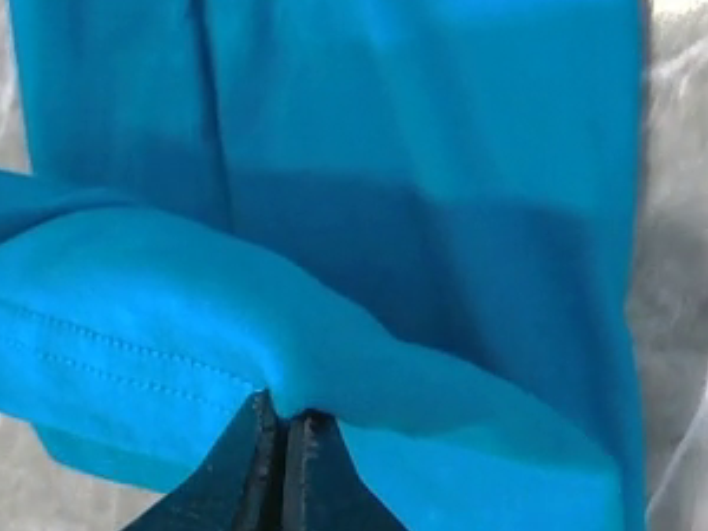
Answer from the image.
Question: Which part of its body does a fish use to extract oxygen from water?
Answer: Its gills

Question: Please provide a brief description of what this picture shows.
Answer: A dark gripper is pinching a piece of bright blue fabric that lies on a greyish surface.

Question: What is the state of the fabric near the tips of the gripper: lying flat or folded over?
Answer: Folded over

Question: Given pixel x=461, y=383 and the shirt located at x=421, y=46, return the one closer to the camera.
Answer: Pixel x=461, y=383

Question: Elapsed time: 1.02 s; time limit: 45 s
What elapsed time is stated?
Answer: The stated elapsed time is 1.02 s.

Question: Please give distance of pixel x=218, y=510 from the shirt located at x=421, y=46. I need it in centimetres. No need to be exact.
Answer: 17 cm

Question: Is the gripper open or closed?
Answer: The gripper is closed on the fabric.

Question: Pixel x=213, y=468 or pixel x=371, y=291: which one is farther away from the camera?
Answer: Pixel x=371, y=291

